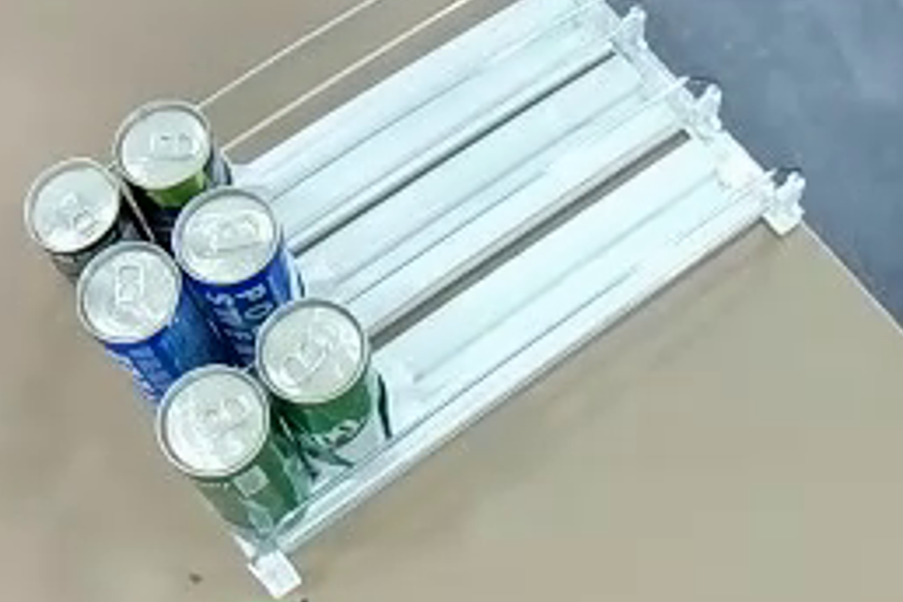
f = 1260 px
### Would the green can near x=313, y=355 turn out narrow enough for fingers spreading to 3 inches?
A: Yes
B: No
A

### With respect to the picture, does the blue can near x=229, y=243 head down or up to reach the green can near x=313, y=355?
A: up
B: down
B

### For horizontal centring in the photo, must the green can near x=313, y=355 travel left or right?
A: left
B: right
B

